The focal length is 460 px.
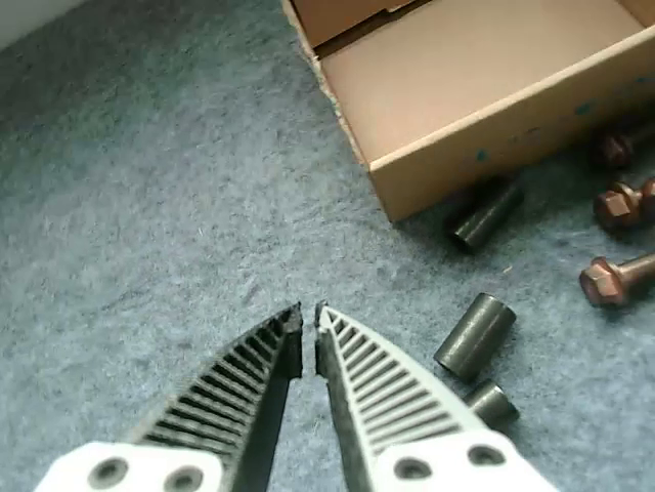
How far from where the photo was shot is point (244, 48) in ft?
1.031

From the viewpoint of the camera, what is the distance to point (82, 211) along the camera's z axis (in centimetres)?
30.6

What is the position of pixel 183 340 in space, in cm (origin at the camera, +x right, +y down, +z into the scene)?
(-7.6, 5.0, 24.4)

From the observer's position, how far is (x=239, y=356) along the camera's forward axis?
107 mm

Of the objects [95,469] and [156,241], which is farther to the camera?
[156,241]

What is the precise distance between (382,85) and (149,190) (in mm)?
157

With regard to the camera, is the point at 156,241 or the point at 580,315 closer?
the point at 580,315

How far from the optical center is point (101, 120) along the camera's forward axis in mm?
335

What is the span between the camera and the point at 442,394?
0.300 feet

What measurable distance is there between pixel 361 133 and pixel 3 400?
25.8 centimetres

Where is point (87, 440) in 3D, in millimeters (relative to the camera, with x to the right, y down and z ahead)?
(-125, 101, 241)

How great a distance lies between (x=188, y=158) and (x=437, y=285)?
17.6 cm

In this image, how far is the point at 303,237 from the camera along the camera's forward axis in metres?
0.244

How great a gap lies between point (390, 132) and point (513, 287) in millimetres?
103

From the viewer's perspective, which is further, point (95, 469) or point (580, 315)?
point (580, 315)

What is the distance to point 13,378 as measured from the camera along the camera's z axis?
0.894 feet

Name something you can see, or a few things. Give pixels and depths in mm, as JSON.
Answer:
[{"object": "box floor", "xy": [481, 62], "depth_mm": 246}]

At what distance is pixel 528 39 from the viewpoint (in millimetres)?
242
